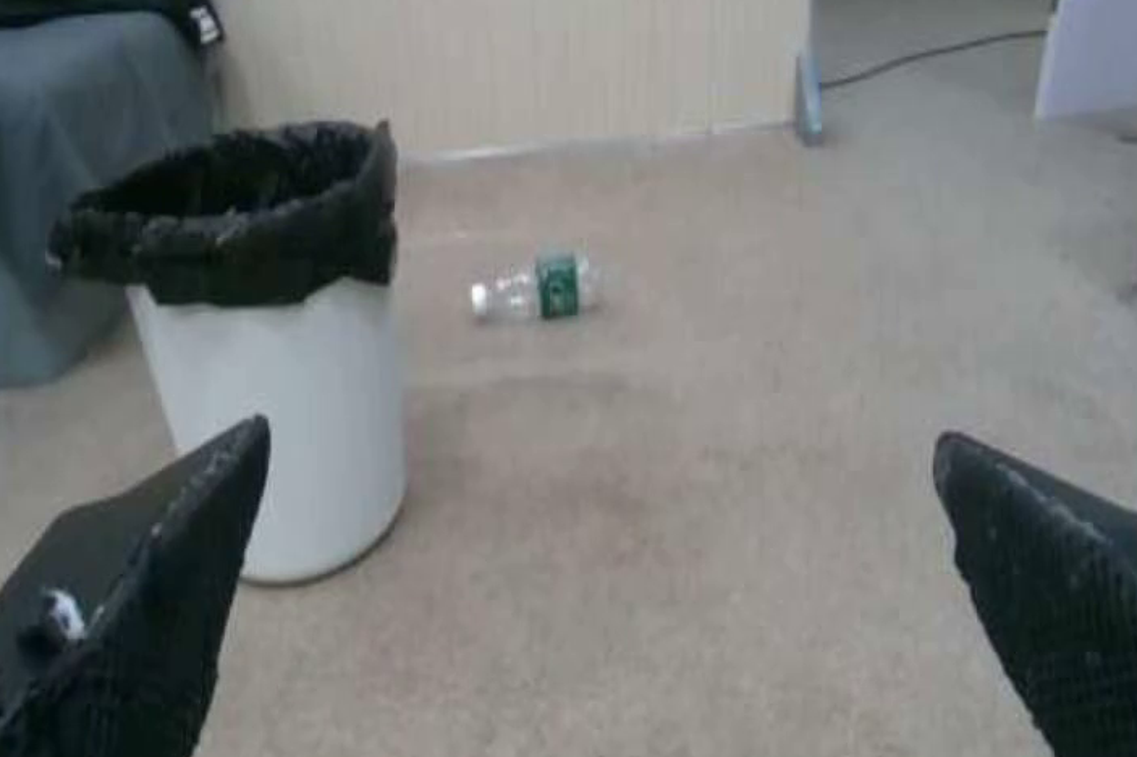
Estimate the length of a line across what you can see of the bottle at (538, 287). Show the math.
Physical size ≈ 16.9 cm
Edge pixels: (470, 294), (598, 282)
Size in the image = √((598 - 470)² + (294 - 282)²) = 129 px
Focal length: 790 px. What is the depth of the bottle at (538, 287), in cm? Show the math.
Distance = focal length · physical size / size in the image = 790 · 16.9 / 129 = 103.5 cm
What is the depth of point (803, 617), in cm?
59.9
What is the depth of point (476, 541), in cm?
69.9
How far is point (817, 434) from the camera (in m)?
0.78
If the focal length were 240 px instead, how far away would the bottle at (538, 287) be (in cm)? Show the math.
Distance = focal length · physical size / size in the image = 240 · 16.9 / 129 = 31.4 cm
